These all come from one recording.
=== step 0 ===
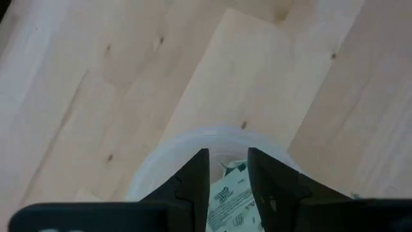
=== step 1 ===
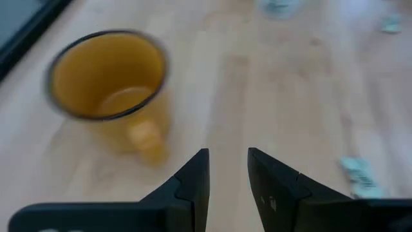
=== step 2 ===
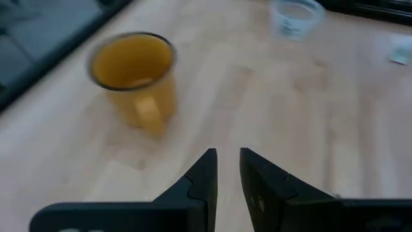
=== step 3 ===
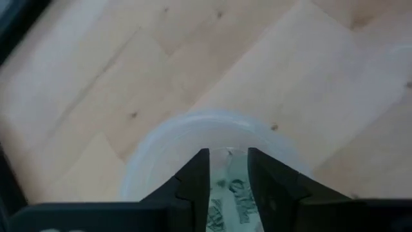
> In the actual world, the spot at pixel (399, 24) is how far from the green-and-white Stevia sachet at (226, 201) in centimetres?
16.4 centimeters
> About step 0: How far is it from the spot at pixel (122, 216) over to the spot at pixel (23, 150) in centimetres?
22.9 centimeters
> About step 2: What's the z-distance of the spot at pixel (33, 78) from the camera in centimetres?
36.5 centimeters
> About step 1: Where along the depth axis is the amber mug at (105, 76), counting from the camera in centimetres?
25.4 centimeters
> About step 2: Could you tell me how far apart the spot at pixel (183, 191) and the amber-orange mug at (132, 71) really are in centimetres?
31.4 centimeters
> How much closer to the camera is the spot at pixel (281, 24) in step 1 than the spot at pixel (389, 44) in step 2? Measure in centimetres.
6.0 centimeters
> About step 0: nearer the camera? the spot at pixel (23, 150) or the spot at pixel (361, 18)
the spot at pixel (361, 18)
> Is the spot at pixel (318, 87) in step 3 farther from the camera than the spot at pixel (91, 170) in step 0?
no
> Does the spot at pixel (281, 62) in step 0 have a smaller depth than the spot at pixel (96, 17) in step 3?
yes
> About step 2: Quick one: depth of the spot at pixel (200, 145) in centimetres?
30.8 centimeters
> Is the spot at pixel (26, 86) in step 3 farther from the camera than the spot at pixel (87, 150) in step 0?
yes
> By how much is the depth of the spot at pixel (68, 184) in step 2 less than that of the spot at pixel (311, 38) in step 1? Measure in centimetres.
11.1 centimeters
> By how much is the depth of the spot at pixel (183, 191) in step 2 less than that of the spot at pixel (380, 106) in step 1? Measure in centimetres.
24.6 centimeters
